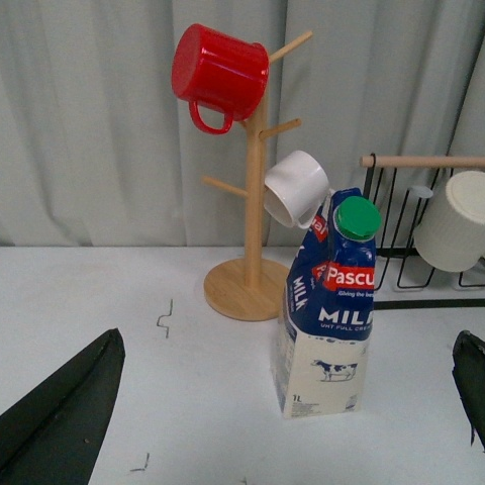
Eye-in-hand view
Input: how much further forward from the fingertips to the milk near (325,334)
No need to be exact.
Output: approximately 0.16 metres
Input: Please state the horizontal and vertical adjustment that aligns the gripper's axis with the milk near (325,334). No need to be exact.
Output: right 0.05 metres and down 0.14 metres
